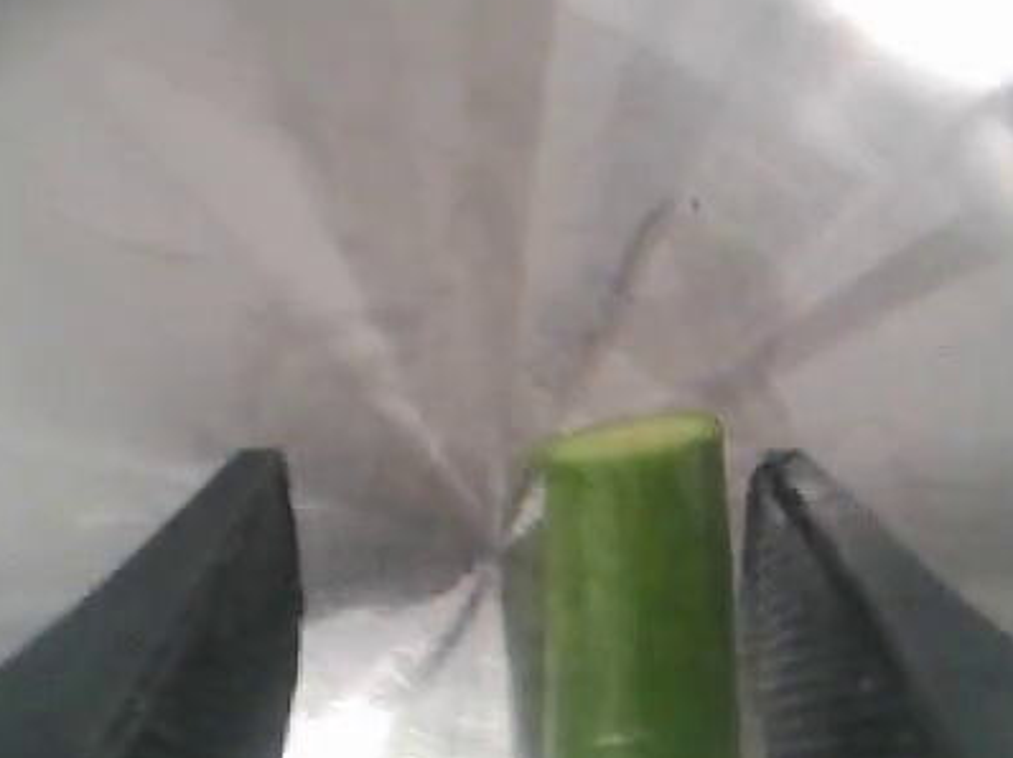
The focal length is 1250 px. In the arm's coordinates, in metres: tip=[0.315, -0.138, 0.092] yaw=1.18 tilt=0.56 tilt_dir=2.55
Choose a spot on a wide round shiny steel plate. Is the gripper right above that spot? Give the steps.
Wide round shiny steel plate: at (385, 92)
Spot straight below the gripper: (453, 507)
Offset right in the image ≈ -0.012 m
Offset up in the image ≈ 0.066 m
Image right, in the arm's axes = (cos(yaw), sin(yaw)) = (cos(1.18), sin(1.18)) = (0.381, 0.925)
Image up, in the arm's axes = (-sin(yaw), cos(yaw)) = (-0.925, 0.381)
Move = offset right × image right + offset up × image up = -0.012 × (0.381, 0.925) + 0.066 × (-0.925, 0.381) = (-0.066, 0.014) m
New position = tip + move = (0.315, -0.138) + (-0.066, 0.014) = (0.249, -0.124) m
Distance to move = √((-0.066)² + 0.014²) = 0.067 m
Lined up (within 0.02 m)? 0.067 ≥ 0.02, so no
